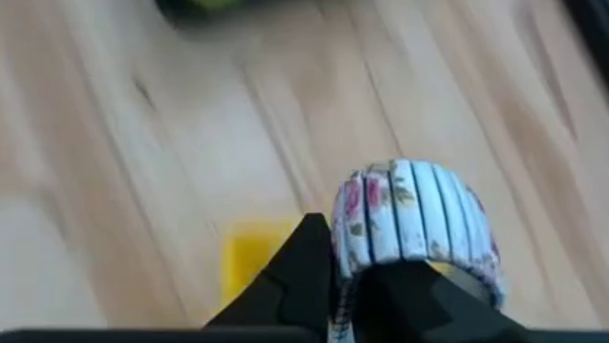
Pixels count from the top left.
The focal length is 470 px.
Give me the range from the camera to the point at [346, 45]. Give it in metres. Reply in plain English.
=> From the lens, the point at [346, 45] is about 0.290 metres away.
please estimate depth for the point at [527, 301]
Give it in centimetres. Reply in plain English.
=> Looking through the camera, the point at [527, 301] is about 29.3 centimetres away.
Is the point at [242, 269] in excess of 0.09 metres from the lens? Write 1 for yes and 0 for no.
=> 1
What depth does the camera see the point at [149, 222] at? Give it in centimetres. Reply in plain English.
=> The point at [149, 222] is at a depth of 23.8 centimetres.
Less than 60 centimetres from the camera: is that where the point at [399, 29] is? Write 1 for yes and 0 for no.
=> 1
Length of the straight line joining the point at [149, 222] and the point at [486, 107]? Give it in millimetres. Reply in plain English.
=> Straight-line distance, the point at [149, 222] to the point at [486, 107]: 223 millimetres.
